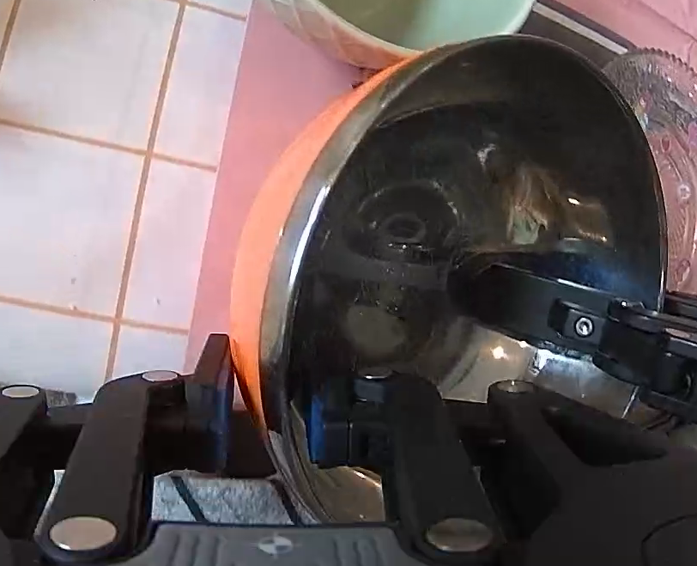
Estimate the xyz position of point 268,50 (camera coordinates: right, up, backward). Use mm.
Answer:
(-24, 72, -190)

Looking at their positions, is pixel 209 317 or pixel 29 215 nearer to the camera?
pixel 29 215

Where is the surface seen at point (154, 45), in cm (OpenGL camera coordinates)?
(-5.7, 7.0, -17.4)

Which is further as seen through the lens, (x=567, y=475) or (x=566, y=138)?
(x=566, y=138)

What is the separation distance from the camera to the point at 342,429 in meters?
0.10

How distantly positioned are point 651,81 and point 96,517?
29.8 centimetres

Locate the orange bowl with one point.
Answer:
[270,240]

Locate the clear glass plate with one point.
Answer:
(691,155)

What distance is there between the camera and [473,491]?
73 mm

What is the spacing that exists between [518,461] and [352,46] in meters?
0.12

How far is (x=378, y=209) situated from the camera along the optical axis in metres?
0.18

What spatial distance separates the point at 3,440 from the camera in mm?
76

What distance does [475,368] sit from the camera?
195 millimetres

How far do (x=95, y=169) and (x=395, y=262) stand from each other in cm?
9.1

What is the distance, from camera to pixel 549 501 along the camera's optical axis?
7.5 cm

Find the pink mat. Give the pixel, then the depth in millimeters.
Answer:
[270,69], 191 millimeters

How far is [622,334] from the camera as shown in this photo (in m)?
0.16

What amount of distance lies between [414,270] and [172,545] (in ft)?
0.46

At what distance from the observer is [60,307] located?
0.549 feet

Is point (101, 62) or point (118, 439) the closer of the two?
point (118, 439)

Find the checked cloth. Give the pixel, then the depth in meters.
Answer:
(65,33), 0.161 meters
